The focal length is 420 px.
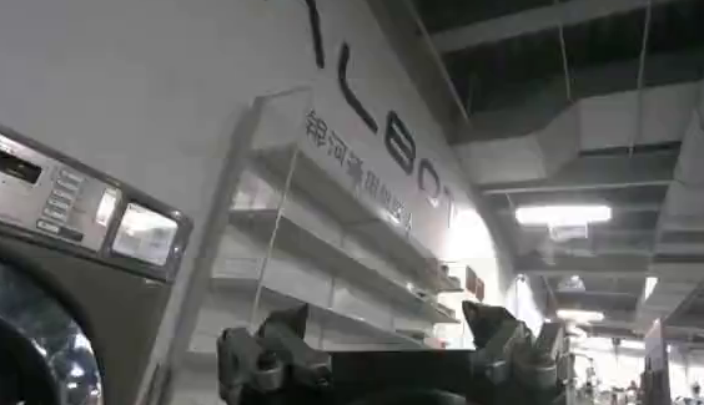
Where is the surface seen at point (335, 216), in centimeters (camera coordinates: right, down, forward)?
(-11.1, 9.4, 280.5)

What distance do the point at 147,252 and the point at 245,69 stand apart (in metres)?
1.720

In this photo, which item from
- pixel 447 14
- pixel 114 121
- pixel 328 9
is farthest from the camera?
pixel 447 14

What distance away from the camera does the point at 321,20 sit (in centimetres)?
287.3

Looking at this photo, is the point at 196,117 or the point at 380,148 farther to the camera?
the point at 380,148

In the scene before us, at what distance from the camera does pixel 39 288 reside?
60.2cm

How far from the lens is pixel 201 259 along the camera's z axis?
6.472 feet

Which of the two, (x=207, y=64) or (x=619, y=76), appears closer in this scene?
(x=207, y=64)

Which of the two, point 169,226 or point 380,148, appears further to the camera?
point 380,148

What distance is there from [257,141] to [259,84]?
380mm

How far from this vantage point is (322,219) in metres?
2.741

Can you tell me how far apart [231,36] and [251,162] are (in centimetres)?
65.7

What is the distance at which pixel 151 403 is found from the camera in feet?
5.772

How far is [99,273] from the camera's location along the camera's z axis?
2.178 ft

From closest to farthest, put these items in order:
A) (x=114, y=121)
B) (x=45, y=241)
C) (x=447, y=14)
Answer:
(x=45, y=241) < (x=114, y=121) < (x=447, y=14)

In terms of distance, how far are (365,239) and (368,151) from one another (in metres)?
0.747

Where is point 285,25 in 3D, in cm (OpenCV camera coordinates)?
(-39.9, -106.4, 253.8)

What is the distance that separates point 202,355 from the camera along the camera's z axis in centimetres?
183.8

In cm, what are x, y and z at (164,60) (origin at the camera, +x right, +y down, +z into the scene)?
(-80.8, -61.1, 182.9)

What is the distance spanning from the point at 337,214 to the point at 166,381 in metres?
1.413

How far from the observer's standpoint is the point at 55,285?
61.6 centimetres

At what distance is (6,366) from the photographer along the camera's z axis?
601mm

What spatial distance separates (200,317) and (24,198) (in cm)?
141.5
